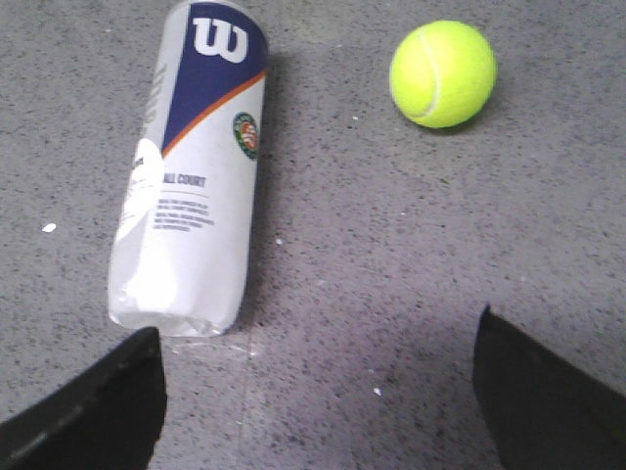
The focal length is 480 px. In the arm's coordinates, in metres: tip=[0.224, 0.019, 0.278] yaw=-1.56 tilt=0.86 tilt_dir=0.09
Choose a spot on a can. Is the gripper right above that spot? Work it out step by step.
Can: at (179, 254)
Going straight down, the gripper lands at: (353, 428)
Error right in the image ≈ -0.081 m
Error up in the image ≈ 0.078 m
Image right, in the arm's axes = (cos(yaw), sin(yaw)) = (cos(-1.56), sin(-1.56)) = (0.011, -1.000)
Image up, in the arm's axes = (-sin(yaw), cos(yaw)) = (1.000, 0.011)
Move = error right × image right + error up × image up = -0.081 × (0.011, -1.000) + 0.078 × (1.000, 0.011) = (0.077, 0.082) m
Goal = tip + move = (0.224, 0.019) + (0.077, 0.082) = (0.301, 0.101) m
Distance to move = √(0.077² + 0.082²) = 0.112 m
Lined up (within 0.02 m)? 0.112 ≥ 0.02, so no
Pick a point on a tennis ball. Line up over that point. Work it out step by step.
Tennis ball: at (444, 68)
Going straight down, the gripper lands at: (353, 428)
Error right in the image ≈ 0.069 m
Error up in the image ≈ 0.192 m
Image right, in the arm's axes = (cos(yaw), sin(yaw)) = (cos(-1.56), sin(-1.56)) = (0.011, -1.000)
Image up, in the arm's axes = (-sin(yaw), cos(yaw)) = (1.000, 0.011)
Move = error right × image right + error up × image up = 0.069 × (0.011, -1.000) + 0.192 × (1.000, 0.011) = (0.193, -0.067) m
Goal = tip + move = (0.224, 0.019) + (0.193, -0.067) = (0.417, -0.048) m
Distance to move = √(0.193² + (-0.067)²) = 0.204 m
Already lined up (within 0.02 m)? 0.204 ≥ 0.02, so no
